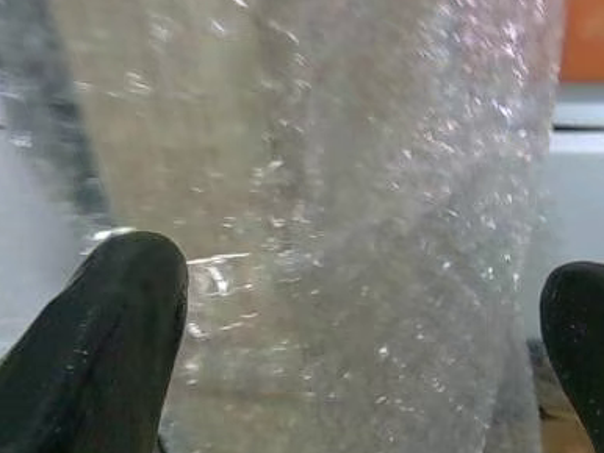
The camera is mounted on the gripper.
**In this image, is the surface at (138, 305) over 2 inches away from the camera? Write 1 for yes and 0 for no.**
1

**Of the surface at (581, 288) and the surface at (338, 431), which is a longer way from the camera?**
The surface at (338, 431)

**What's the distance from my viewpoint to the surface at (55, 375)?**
Approx. 2.4 inches

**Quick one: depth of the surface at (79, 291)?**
Approx. 3.1 inches

